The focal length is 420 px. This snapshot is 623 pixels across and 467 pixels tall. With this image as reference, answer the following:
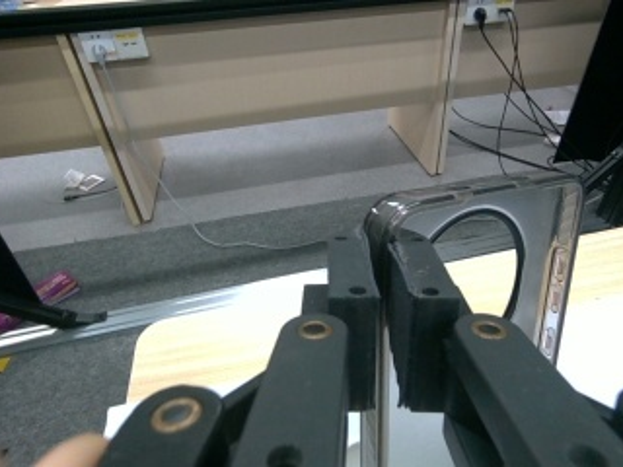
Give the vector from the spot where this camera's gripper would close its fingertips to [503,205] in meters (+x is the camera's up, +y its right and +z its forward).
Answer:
(0.015, 0.033, -0.005)

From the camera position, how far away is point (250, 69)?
1.420 m

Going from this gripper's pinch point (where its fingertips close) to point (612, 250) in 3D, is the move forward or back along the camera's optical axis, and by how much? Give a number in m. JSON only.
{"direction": "forward", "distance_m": 0.310}

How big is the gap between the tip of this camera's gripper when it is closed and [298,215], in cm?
153.7

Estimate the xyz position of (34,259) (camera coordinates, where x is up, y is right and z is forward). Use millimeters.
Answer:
(-94, -983, 1564)

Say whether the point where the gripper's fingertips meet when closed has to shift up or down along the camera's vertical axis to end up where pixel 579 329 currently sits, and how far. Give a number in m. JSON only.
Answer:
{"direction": "down", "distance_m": 0.070}

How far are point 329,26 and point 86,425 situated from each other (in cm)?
132.3

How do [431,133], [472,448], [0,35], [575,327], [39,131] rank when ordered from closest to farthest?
[472,448], [575,327], [0,35], [39,131], [431,133]

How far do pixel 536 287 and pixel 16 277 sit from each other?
1275 mm

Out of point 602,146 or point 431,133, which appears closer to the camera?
point 602,146

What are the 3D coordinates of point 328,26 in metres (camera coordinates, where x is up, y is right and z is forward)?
(0.671, 0.056, 1.362)

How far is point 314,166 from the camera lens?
76.18 inches

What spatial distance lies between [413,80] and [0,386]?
1.564 meters

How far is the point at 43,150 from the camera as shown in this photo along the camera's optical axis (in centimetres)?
146.1

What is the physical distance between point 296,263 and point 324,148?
2.679 ft

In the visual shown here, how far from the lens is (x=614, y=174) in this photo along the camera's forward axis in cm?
129.0

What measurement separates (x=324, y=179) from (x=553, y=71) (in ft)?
3.231

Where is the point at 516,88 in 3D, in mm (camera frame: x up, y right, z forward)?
(540, 766, 1517)

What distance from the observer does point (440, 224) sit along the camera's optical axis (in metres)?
0.104

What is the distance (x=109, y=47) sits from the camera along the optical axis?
1.273 metres

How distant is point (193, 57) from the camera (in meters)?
1.364

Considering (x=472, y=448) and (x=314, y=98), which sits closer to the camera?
(x=472, y=448)

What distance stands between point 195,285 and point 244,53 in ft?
2.516

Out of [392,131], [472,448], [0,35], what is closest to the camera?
[472,448]

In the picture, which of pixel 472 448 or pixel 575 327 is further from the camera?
pixel 575 327

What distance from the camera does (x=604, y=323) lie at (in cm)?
32.7

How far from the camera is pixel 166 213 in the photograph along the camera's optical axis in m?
1.744
